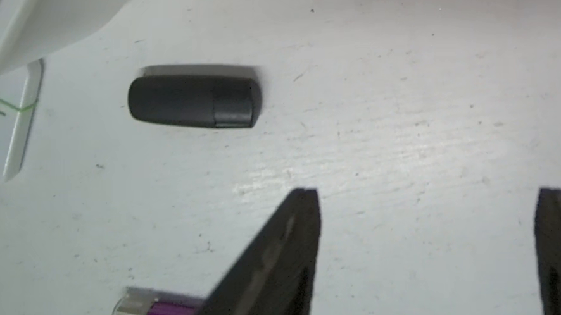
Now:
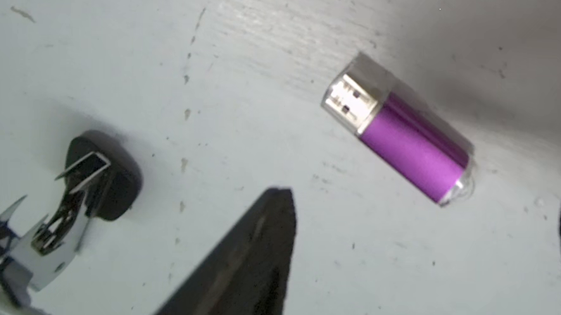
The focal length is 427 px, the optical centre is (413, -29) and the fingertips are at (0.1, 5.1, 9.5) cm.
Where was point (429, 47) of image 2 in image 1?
[163, 258]
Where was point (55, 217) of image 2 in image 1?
out of view
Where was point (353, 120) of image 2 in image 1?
out of view
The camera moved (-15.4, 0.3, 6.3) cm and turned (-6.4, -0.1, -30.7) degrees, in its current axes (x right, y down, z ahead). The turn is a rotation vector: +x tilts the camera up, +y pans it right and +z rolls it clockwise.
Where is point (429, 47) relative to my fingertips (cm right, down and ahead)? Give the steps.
Same point in image 1: (163, 258)
Lens distortion: small
With the camera's turn undone = (163, 258) rotated by (6.4, 0.1, 30.7) degrees = (81, 40)
Parallax in x = 81 - 429 = -348 px
Pixels from centre = 81 - 413 = -332 px
Depth = (focal length * move right - pixels from centre * move ahead) / parallax = (427 * (-15.4) - (-332) * 6.3) / (-348) = (-6575.8 - (-2091.6)) / (-348) = -4484.2 / (-348) = 12.9 cm
Right of the camera ~ 0.5 cm
Down from the camera ~ 2.1 cm
From the fingertips = (right, down, depth) - fingertips = (0.5, 2.1, 12.9) - (0.1, 5.1, 9.5) = (0.4, -3.0, 3.4) cm
Would the fingertips close on that exact spot? no
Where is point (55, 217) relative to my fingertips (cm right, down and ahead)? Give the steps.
Same point in image 1: out of view, so can't triangulate
Estimated depth ~ 14.9 cm
Right of the camera ~ -12.6 cm
Down from the camera ~ 8.1 cm
From the fingertips = (right, down, depth) - fingertips = (-12.6, 8.1, 14.9) - (0.1, 5.1, 9.5) = (-12.7, 3.0, 5.4) cm
Would the fingertips close on that exact spot? no
